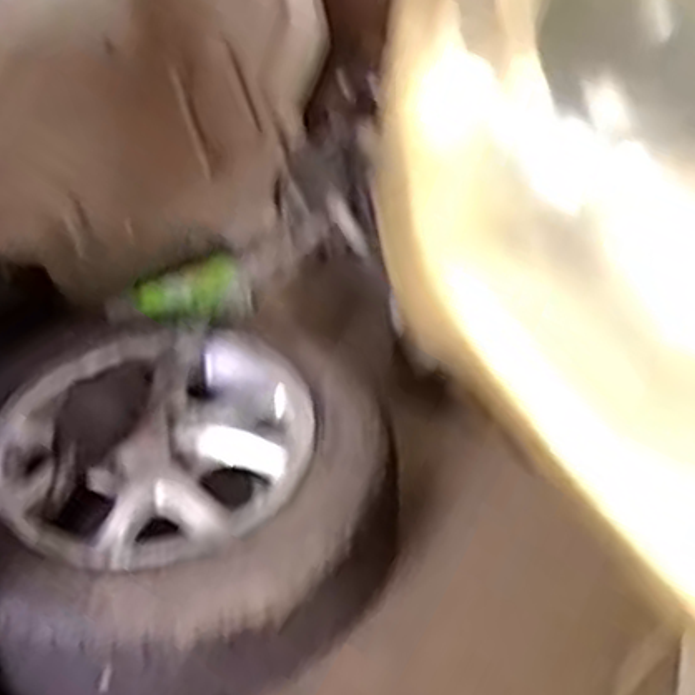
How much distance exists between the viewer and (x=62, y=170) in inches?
66.73

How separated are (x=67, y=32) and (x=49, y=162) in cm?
19.5

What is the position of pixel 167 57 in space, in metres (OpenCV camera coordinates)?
(-0.283, -0.455, 1.730)

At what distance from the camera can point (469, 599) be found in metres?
1.327

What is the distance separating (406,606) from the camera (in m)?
1.329

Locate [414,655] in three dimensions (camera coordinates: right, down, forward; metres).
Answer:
(0.076, 0.351, 1.312)

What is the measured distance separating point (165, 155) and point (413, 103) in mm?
1490

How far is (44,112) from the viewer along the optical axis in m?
1.631

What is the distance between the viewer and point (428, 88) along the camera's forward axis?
339 millimetres

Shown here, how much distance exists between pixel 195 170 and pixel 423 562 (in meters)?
0.766

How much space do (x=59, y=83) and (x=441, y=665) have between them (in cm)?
97.8

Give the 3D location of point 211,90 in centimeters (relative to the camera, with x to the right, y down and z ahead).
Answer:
(-22.6, -42.8, 184.7)

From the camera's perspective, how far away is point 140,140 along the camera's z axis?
1.748 meters

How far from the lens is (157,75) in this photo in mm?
1725

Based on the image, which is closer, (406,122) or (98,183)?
(406,122)

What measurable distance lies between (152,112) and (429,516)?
0.806m

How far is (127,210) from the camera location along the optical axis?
70.64 inches

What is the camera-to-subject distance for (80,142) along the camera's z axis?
5.550 feet
